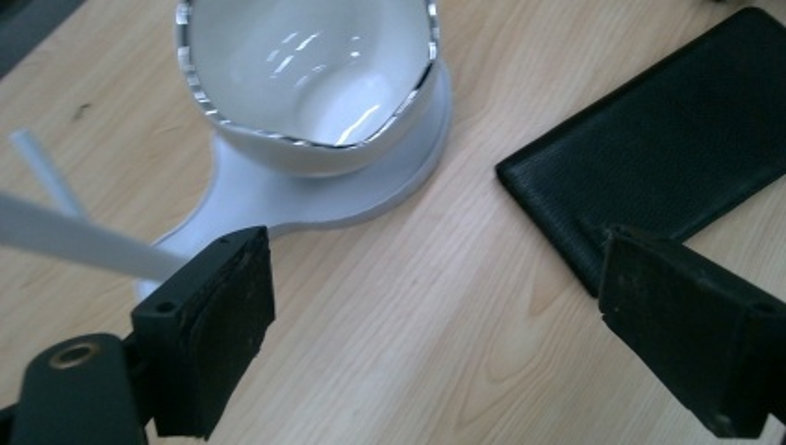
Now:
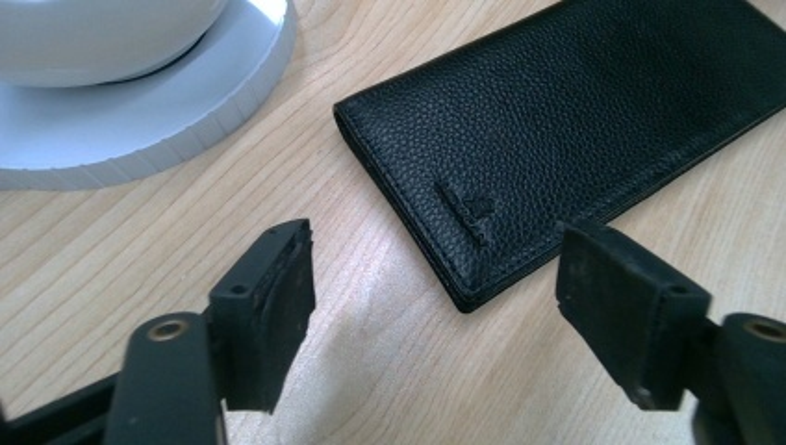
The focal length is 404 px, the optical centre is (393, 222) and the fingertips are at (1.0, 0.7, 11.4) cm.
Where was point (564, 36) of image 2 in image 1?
[658, 99]
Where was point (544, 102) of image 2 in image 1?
[643, 154]
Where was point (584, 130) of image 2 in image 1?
[675, 174]
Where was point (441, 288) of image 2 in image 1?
[578, 283]
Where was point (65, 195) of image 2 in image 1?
[330, 233]
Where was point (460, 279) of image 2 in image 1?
[591, 277]
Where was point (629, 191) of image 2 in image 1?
[709, 215]
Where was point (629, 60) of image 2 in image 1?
[710, 114]
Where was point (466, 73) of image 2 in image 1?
[583, 134]
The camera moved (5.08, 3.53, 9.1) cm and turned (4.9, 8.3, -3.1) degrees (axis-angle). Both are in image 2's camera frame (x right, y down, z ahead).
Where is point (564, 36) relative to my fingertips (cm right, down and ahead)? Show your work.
Same point in image 1: (658, 99)
Lens distortion: small
Corrected for the turn = (658, 99) rotated by (-4.9, -8.3, 3.1) degrees = (582, 155)
Shift in y = 155 - 36 = 119 px
Pixels from centre = 155 - 222 = -67 px
Depth = (focal length × move down - pixels from centre × move ahead) / shift = (404 × 3.53 - (-67) × 9.1) / 119 = (1426.12 - (-609.7)) / 119 = 2035.82 / 119 = 17.1 cm
Right of the camera = (x - centre x) × depth / focal length = (564 - 393) × 17.1 / 404 = 7.2 cm
Down from the camera = (y - centre y) × depth / focal length = (36 - 222) × 17.1 / 404 = -7.9 cm
From the fingertips = (right, down, depth) - fingertips = (7.2, -7.9, 17.1) - (1.0, 0.7, 11.4) = (6.2, -8.6, 5.7) cm
Between the fingers? no
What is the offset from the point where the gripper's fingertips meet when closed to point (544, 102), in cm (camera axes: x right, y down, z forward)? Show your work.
Same point in image 1: (643, 154)
Lens distortion: small
Corrected for the turn = (643, 154) rotated by (-4.9, -8.3, 3.1) degrees = (569, 204)
Shift in y = 204 - 102 = 102 px
Pixels from centre = 204 - 222 = -18 px
Depth = (focal length × move down - pixels from centre × move ahead) / shift = (404 × 3.53 - (-18) × 9.1) / 102 = (1426.12 - (-163.8)) / 102 = 1589.92 / 102 = 15.6 cm
Right of the camera = (x - centre x) × depth / focal length = (544 - 393) × 15.6 / 404 = 5.8 cm
Down from the camera = (y - centre y) × depth / focal length = (102 - 222) × 15.6 / 404 = -4.6 cm
From the fingertips = (right, down, depth) - fingertips = (5.8, -4.6, 15.6) - (1.0, 0.7, 11.4) = (4.8, -5.3, 4.2) cm
Between the fingers? no
